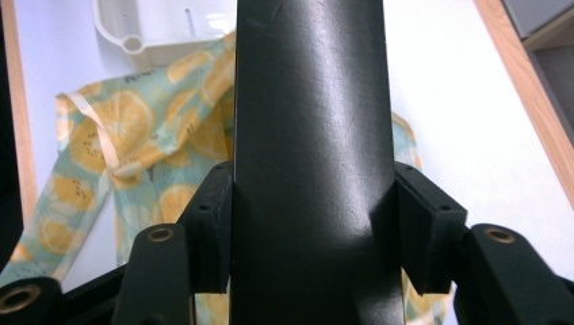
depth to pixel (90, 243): 21.2 centimetres
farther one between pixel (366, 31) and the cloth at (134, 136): the cloth at (134, 136)
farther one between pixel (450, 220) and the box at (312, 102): the box at (312, 102)
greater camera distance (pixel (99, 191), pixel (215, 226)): pixel (99, 191)
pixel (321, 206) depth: 8.6 centimetres
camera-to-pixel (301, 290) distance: 8.2 centimetres
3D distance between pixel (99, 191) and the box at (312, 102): 19.8 centimetres
